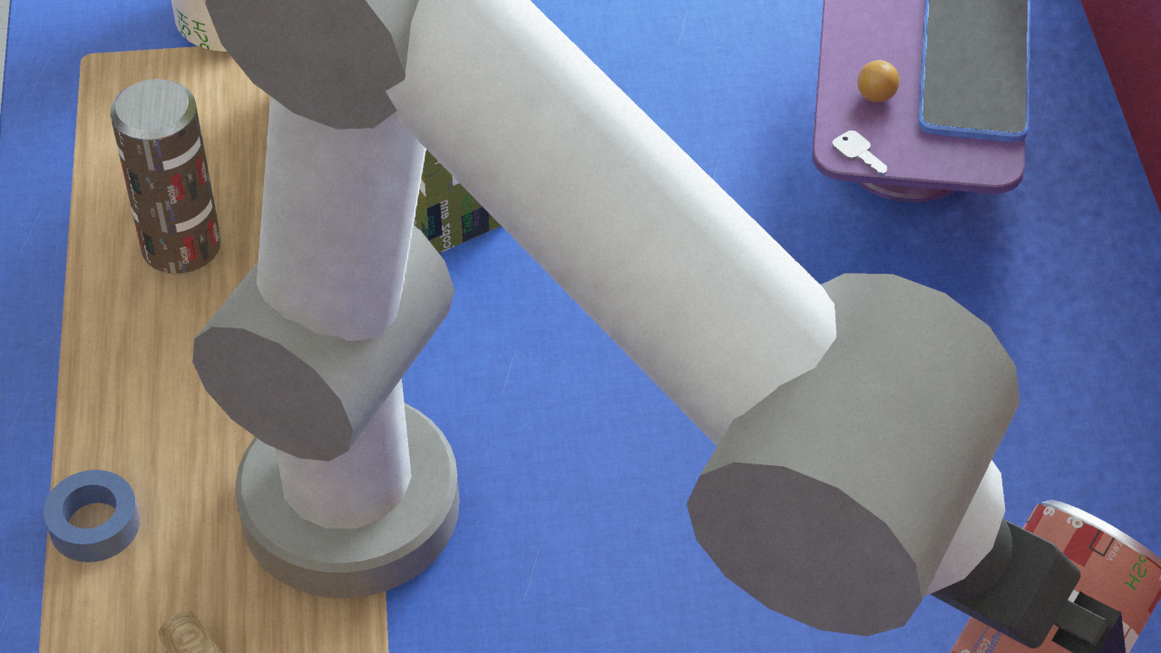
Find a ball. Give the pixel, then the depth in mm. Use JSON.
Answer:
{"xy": [878, 81], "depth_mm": 1426}

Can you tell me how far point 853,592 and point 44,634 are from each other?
59.2 centimetres

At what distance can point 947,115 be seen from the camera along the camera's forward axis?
4.680 ft

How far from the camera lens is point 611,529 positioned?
1.335 m

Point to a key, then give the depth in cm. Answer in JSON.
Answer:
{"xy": [857, 151], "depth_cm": 141.3}

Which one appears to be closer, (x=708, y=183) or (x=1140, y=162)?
(x=708, y=183)

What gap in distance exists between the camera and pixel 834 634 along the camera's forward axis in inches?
50.68

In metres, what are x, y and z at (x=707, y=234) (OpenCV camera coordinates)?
(0.052, -0.037, 0.897)

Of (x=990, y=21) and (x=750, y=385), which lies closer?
(x=750, y=385)

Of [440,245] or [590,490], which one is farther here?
[440,245]

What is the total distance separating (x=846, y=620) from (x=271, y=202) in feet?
1.224

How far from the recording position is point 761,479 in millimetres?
851

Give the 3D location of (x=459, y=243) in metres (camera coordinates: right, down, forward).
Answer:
(-0.081, -0.055, 1.480)

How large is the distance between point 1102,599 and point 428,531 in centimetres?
41.1

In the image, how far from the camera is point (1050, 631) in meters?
1.058

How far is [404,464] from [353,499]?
0.128 feet

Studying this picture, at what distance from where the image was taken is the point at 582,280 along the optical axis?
2.999 feet

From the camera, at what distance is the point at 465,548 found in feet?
4.350

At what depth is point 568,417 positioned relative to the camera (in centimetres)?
138.9
